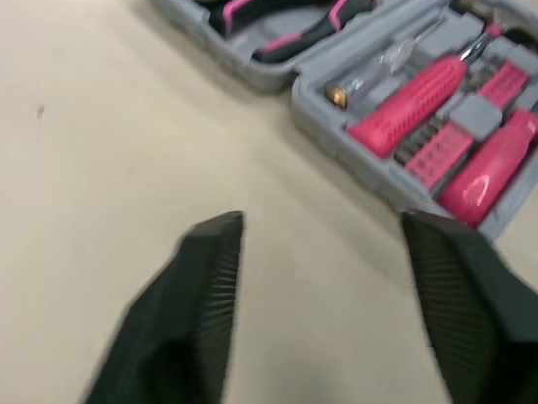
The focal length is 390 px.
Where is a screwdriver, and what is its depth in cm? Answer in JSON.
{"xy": [435, 84], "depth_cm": 21.2}
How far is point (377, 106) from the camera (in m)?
0.206
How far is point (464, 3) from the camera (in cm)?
27.0
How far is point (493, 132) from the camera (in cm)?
20.3
